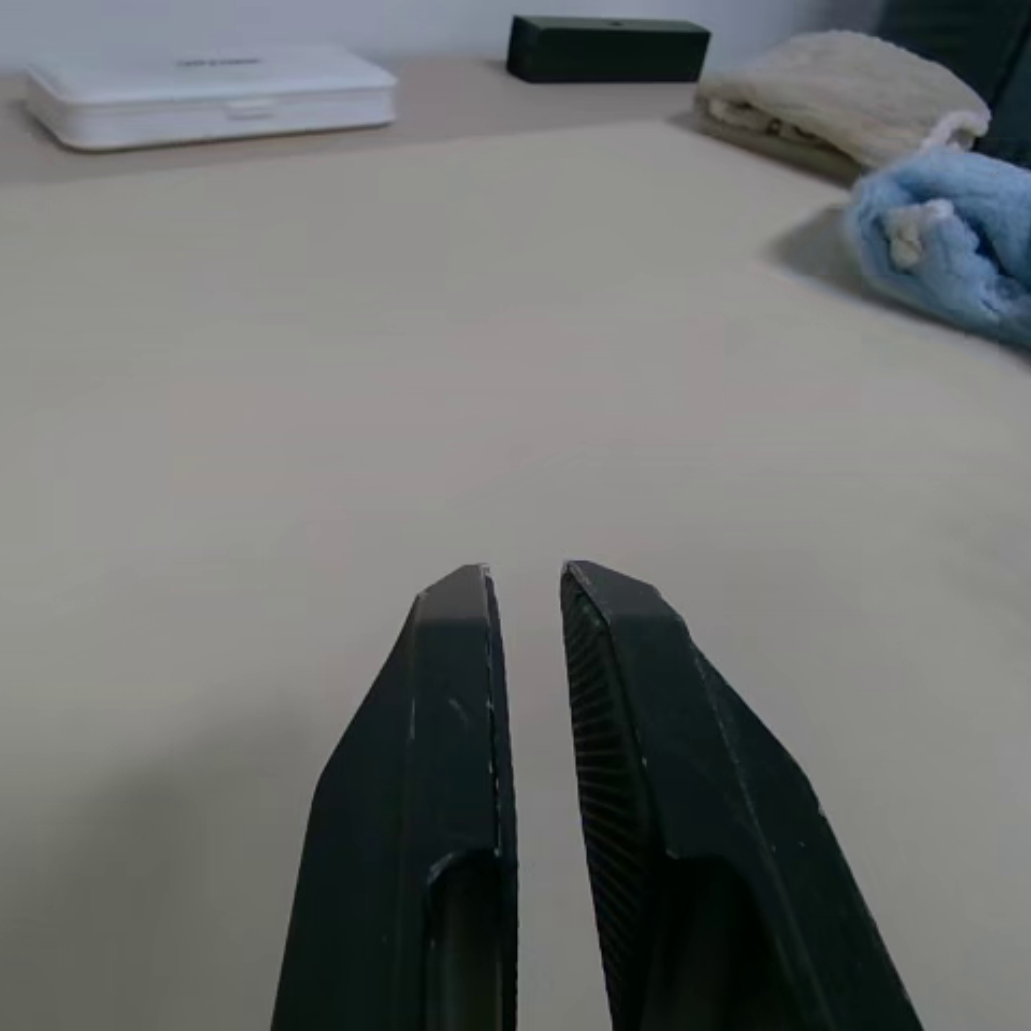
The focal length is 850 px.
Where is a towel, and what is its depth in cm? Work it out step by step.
Location: (1019, 256)
Opposite edges: (982, 333), (1022, 170)
Span in the image = √((1022 - 982)² + (333 - 170)²) = 168 px
Real span ≈ 6.8 cm
Depth = focal length · real span / span in the image = 850 · 6.8 / 168 = 34.4 cm
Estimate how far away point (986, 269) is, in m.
0.340
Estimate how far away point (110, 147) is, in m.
0.413
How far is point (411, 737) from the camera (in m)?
0.066
